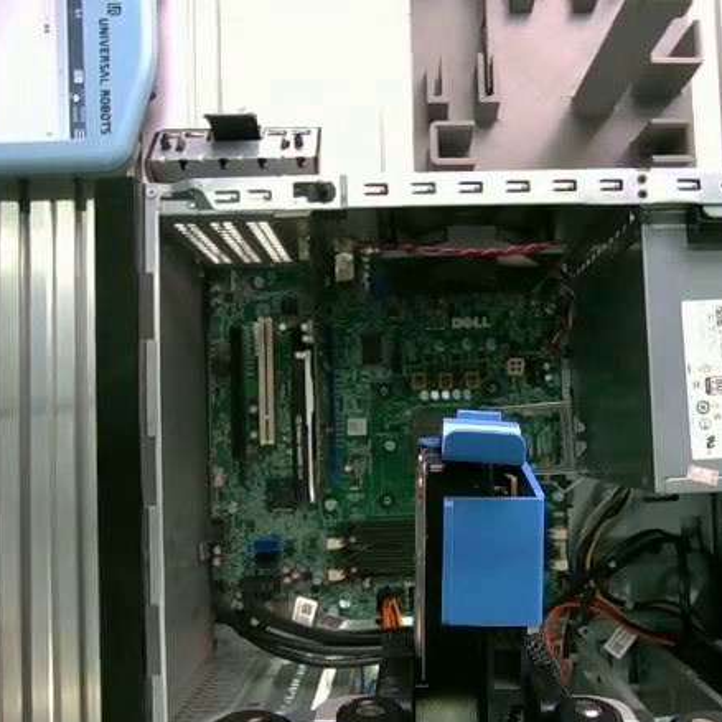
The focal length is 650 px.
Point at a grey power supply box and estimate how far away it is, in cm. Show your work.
Position in the image: (689, 371)
Opposite edges: (684, 215), (696, 490)
Apparent size = sqrt((696 - 684)^2 + (490 - 215)^2) = 275 px
True size ≈ 13.5 cm
Depth = focal length * true size / apparent size = 650 * 13.5 / 275 = 31.9 cm
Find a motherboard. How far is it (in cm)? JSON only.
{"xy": [338, 363], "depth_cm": 45.2}
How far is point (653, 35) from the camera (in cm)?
38.5
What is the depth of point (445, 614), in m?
0.119
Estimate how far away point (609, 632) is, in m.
0.418
